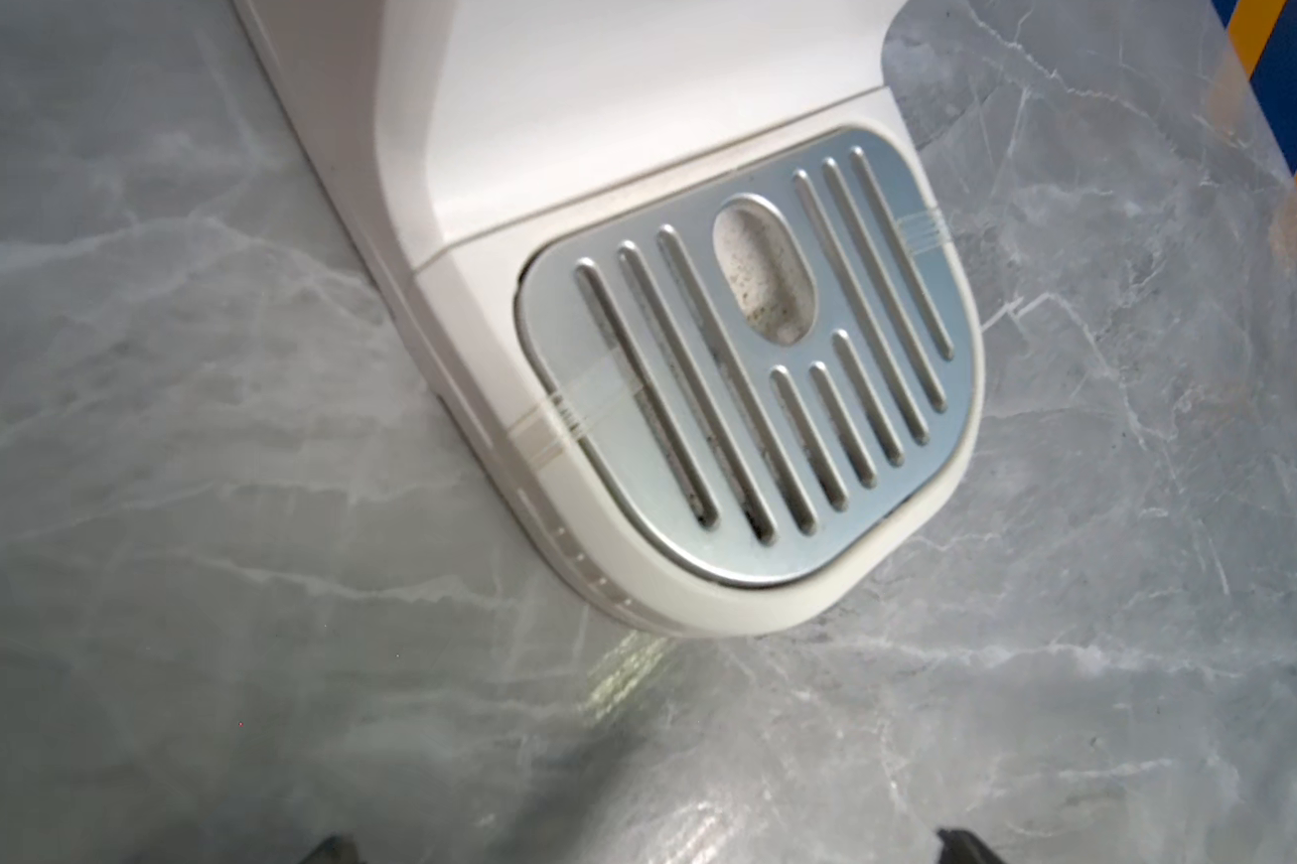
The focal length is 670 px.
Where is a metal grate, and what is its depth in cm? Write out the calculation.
Location: (757, 446)
Opposite edges: (693, 188), (836, 556)
Span in pixels = sqrt((836 - 693)^2 + (556 - 188)^2) = 395 px
Actual span ≈ 7.1 cm
Depth = focal length * actual span / span in pixels = 670 * 7.1 / 395 = 12.0 cm
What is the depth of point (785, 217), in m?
0.14
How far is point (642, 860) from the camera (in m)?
0.13
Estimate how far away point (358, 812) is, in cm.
10.8
